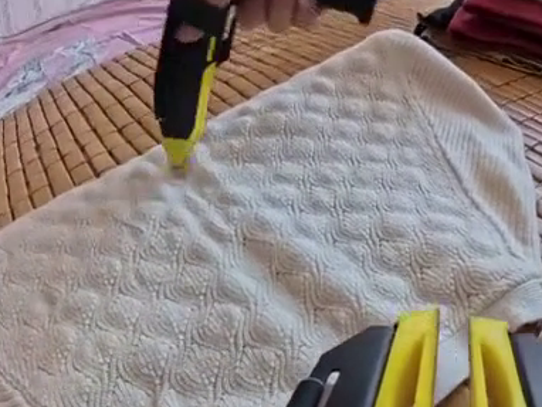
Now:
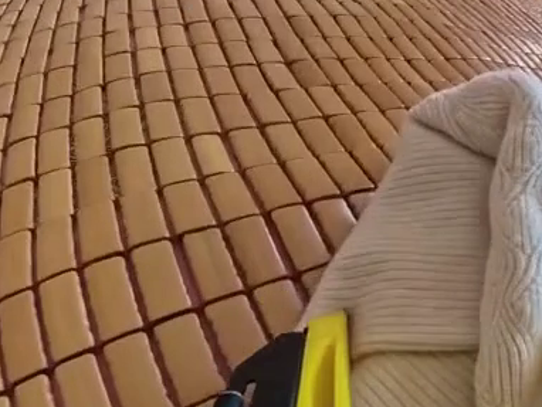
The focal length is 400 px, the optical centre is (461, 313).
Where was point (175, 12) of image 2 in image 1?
[108, 124]
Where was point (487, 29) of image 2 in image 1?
[355, 41]
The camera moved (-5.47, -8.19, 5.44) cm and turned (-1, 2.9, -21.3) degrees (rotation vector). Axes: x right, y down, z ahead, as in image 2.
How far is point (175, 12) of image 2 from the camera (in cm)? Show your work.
Match in image 1: (108, 124)
Lens distortion: too large to triangulate
Depth ≈ 21.0 cm
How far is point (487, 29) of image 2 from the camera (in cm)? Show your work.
Match in image 1: (355, 41)
Lens distortion: too large to triangulate
Depth ≈ 42.3 cm
